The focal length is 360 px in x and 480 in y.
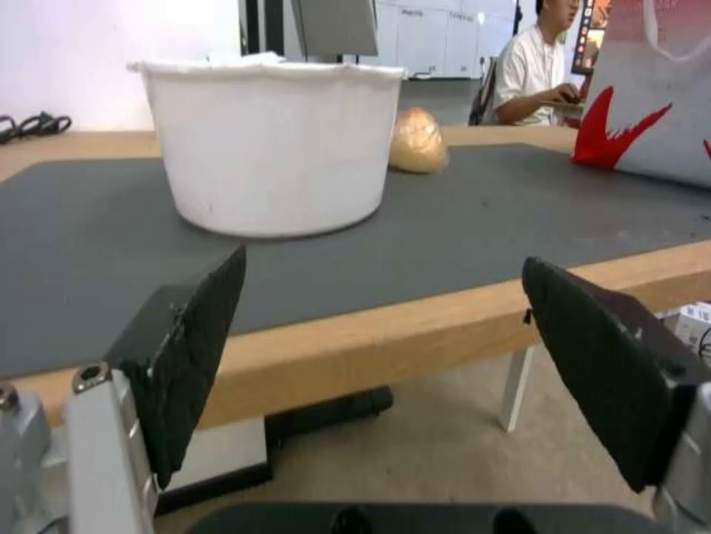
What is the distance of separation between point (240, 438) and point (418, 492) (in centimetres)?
52.9

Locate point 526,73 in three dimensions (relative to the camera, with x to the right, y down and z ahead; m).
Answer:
(0.960, -0.831, 2.008)

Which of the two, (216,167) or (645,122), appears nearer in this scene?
(216,167)

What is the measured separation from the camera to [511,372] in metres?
1.259

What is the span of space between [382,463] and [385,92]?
1019 millimetres

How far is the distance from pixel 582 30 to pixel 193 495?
74.34 inches

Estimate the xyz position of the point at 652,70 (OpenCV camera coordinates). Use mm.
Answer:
(374, -189, 450)

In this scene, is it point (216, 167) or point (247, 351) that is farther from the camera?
point (216, 167)

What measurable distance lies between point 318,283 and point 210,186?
0.099m

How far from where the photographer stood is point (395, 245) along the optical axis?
280 millimetres

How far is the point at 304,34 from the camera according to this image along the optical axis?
1.888 metres

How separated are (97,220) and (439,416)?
46.68 inches

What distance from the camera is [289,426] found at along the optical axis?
1173 mm

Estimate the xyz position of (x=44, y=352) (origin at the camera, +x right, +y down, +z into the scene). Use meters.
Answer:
(-0.149, 0.029, 0.170)

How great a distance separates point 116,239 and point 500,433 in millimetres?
1255

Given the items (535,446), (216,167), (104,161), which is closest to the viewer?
(216,167)

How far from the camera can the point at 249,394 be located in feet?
0.559

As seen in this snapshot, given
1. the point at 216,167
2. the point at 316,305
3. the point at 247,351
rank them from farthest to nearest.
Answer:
1. the point at 216,167
2. the point at 316,305
3. the point at 247,351

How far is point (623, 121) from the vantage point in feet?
1.623

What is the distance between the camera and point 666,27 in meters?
0.404

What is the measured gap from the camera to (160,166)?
45.2 centimetres

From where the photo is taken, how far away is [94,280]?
224mm

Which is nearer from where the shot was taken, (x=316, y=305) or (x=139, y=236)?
(x=316, y=305)
